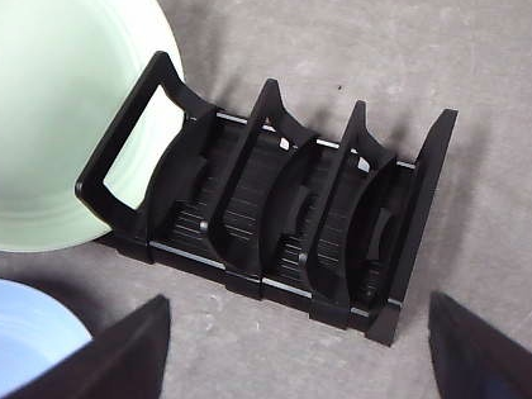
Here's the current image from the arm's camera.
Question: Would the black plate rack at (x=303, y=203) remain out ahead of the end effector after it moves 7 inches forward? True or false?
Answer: True

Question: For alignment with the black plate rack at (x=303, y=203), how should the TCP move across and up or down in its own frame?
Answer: Right: 0.1 inches and down: 3.0 inches

